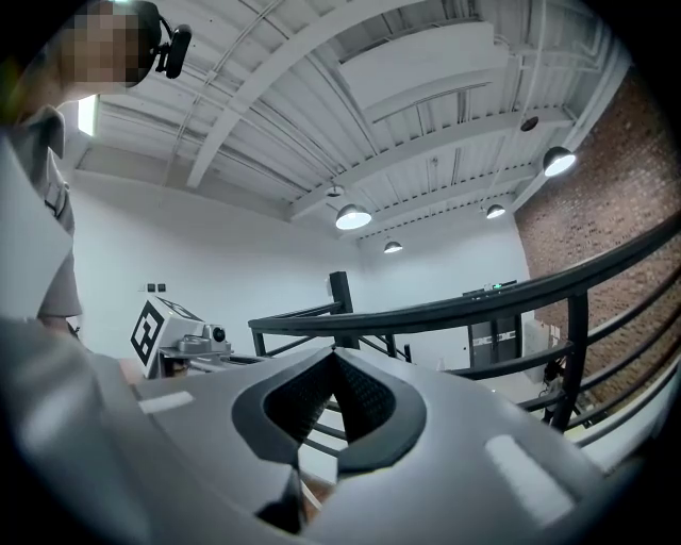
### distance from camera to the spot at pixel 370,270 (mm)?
~6068 millimetres

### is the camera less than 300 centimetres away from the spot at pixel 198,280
yes

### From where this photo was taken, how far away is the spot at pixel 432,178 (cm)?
~290.9 centimetres

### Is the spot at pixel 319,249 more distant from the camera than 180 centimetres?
yes

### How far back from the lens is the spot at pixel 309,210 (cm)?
~303.3 centimetres

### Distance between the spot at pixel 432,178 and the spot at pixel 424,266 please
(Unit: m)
~3.045 metres

